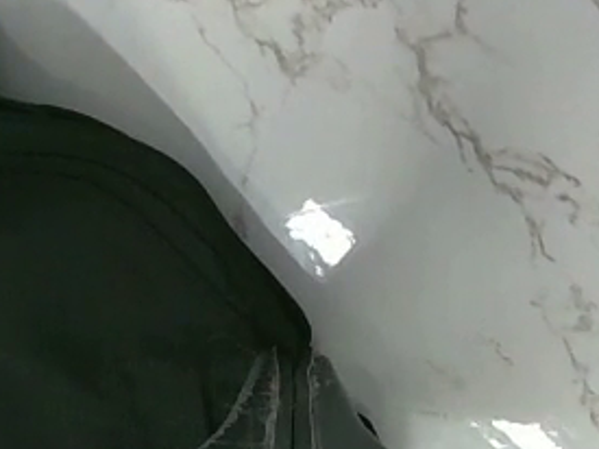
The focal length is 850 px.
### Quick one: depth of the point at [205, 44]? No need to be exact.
5 inches.

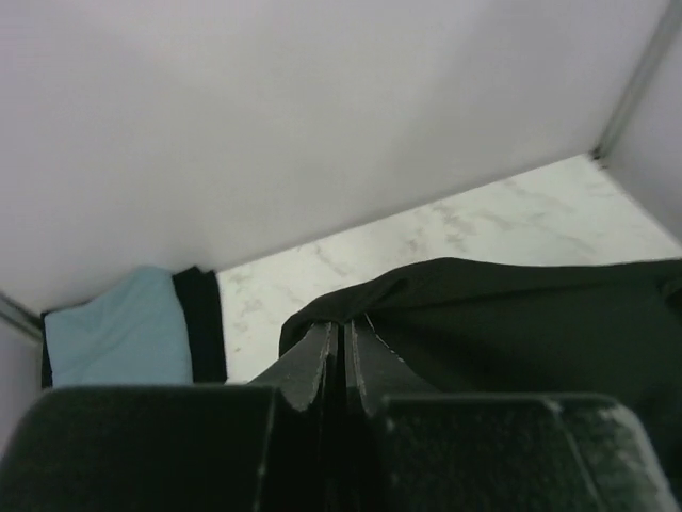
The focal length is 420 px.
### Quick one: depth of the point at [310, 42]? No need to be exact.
21 inches.

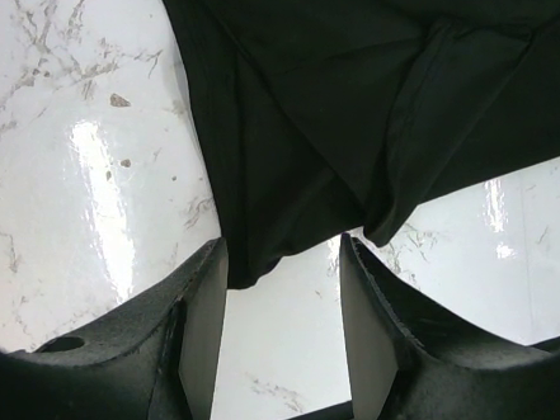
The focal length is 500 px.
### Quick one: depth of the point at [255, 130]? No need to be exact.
11 inches.

